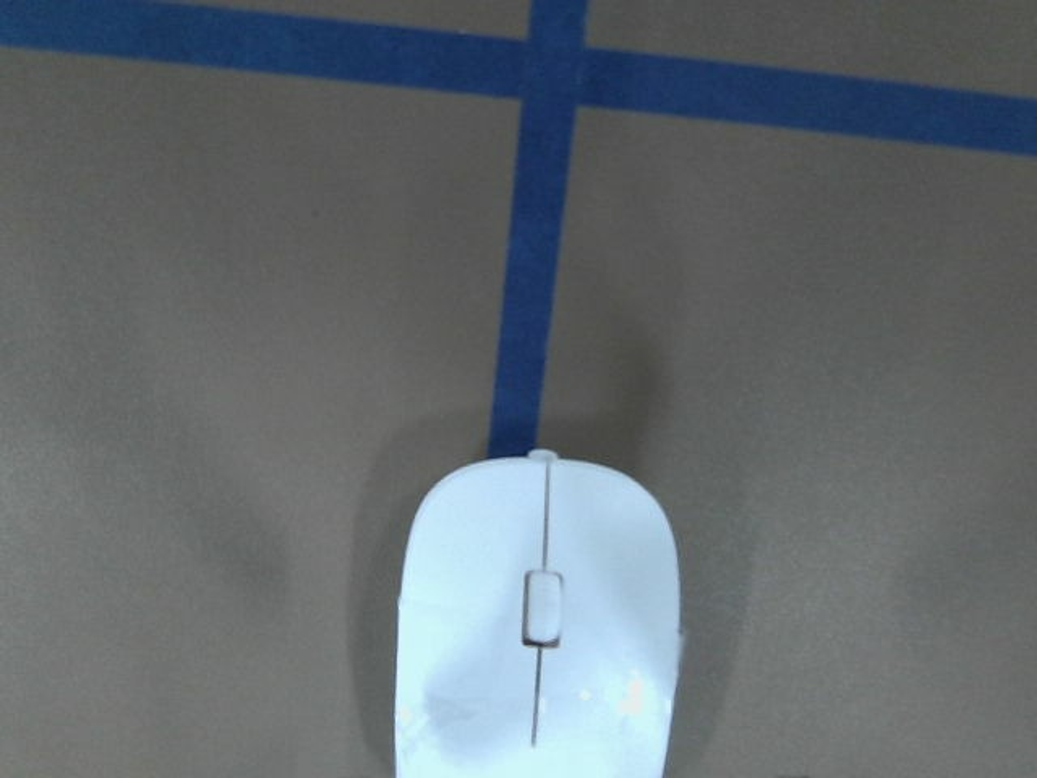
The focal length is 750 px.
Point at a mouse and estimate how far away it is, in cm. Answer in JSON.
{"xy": [538, 628], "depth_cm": 14.7}
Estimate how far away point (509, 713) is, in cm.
15.0
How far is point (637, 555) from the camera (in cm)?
14.8
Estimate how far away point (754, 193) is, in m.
0.14
